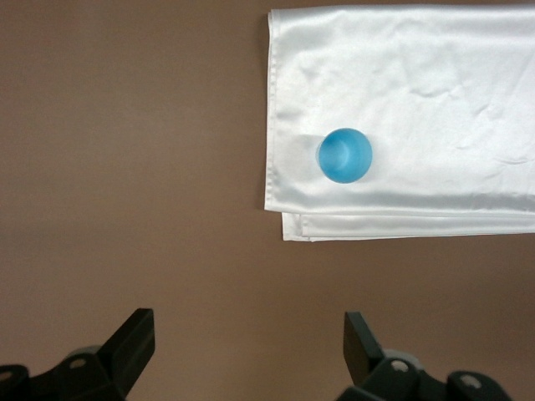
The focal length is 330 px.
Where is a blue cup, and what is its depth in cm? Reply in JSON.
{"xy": [344, 152], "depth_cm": 43.0}
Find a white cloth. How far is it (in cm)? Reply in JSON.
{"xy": [433, 81], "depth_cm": 50.9}
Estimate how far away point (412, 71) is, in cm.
50.6
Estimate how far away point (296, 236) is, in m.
0.543
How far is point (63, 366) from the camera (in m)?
0.103
